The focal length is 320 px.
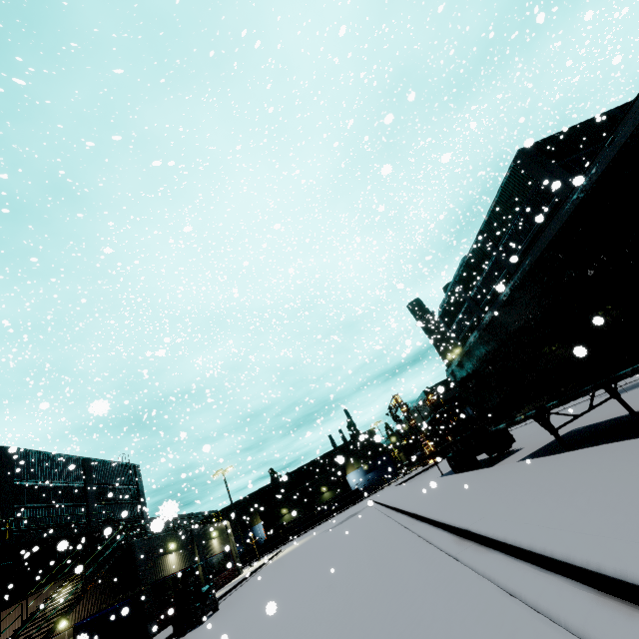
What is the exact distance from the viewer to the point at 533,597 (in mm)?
2857

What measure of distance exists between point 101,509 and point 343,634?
3464cm

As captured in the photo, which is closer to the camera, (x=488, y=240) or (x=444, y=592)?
(x=444, y=592)

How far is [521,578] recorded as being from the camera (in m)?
3.28

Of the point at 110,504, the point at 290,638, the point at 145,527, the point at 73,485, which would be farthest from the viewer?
the point at 145,527

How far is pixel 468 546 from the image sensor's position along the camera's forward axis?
5.02 metres

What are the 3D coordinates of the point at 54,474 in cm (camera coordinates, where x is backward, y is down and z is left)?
(-2631, 1279, 2183)

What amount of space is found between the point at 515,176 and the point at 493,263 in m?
8.44

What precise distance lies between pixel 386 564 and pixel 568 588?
5.36 m

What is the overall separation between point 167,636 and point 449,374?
659 inches

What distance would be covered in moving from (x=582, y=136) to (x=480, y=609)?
30837 millimetres

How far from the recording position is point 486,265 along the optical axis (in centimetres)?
3100

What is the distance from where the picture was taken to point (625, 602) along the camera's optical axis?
7.38ft

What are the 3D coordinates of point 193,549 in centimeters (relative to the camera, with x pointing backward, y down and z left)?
(-2559, 1844, 1012)

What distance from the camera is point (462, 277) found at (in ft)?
116

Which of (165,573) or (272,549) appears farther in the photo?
(272,549)

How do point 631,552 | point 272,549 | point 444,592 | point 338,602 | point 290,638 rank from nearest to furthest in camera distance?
1. point 631,552
2. point 444,592
3. point 290,638
4. point 338,602
5. point 272,549

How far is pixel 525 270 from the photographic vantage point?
694cm

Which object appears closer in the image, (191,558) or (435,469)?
(191,558)

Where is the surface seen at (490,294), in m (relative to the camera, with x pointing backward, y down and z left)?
(-32.28, -2.57, -17.30)

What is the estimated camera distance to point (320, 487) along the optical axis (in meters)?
59.1

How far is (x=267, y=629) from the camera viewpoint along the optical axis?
286 inches

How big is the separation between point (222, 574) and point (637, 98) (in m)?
37.1
